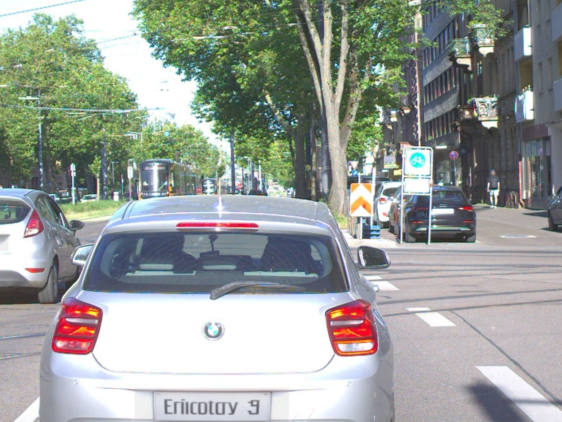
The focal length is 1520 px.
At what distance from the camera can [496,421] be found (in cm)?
959

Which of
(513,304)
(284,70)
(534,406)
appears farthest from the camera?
(284,70)

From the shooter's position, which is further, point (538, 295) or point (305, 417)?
point (538, 295)

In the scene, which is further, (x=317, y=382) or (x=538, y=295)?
(x=538, y=295)

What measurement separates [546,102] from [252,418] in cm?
6073

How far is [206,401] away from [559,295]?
40.4 ft

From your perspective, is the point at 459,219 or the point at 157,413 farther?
the point at 459,219

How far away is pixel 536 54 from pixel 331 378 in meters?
61.4

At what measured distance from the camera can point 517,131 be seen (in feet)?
250

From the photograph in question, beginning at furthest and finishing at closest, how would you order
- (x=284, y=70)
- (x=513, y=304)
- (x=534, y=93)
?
(x=284, y=70) → (x=534, y=93) → (x=513, y=304)

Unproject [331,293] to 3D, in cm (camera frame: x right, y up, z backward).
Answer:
(23, -37, -685)

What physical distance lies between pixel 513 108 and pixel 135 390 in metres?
71.2

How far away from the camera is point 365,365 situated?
6835 millimetres

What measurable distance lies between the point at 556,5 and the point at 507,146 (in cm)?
1745

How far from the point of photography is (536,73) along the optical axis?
69.4 metres

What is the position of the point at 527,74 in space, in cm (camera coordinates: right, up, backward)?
(1170, 645, -7181)

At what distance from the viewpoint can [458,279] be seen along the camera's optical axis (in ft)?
71.8

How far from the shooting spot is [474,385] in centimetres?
1108

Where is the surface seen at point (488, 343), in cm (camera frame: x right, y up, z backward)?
(187, -118, -1359)

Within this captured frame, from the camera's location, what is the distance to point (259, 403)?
6.61m

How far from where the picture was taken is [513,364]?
12241 millimetres

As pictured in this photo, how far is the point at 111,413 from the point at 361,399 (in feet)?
3.58

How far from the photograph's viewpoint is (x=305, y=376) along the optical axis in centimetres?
669
